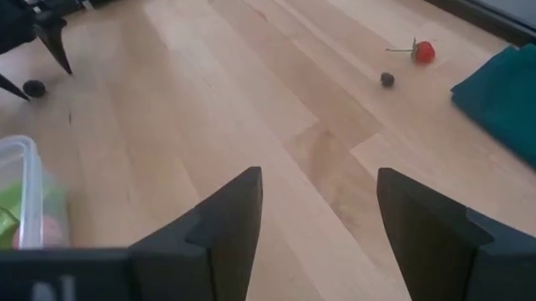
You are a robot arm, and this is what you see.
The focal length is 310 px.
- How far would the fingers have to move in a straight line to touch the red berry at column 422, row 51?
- around 30.1 centimeters
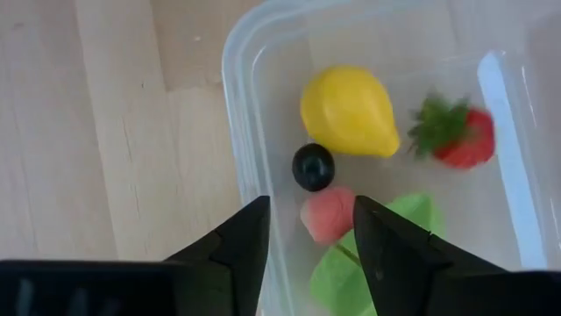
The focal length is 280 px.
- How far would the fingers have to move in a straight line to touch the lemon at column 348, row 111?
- around 5.4 centimeters
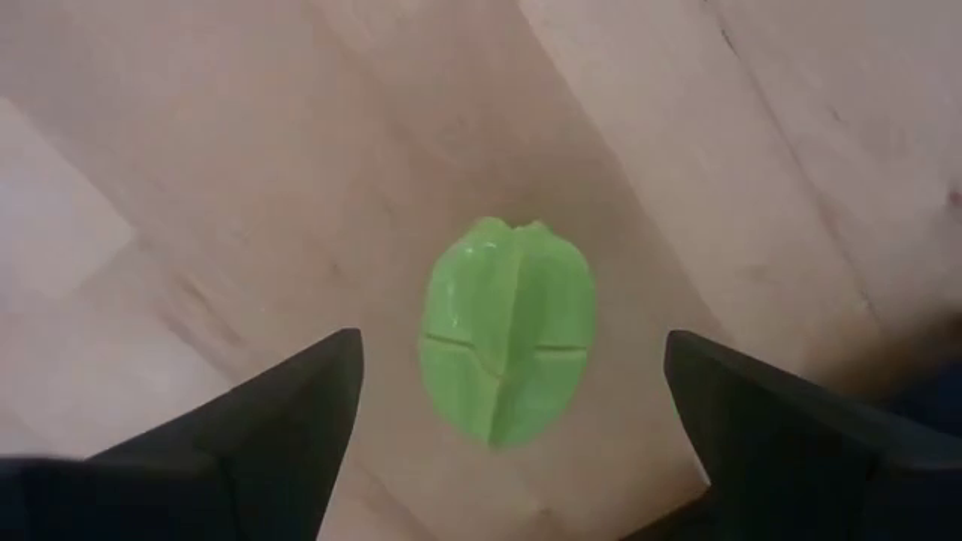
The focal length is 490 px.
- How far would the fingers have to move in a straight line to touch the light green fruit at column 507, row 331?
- around 2.1 centimeters
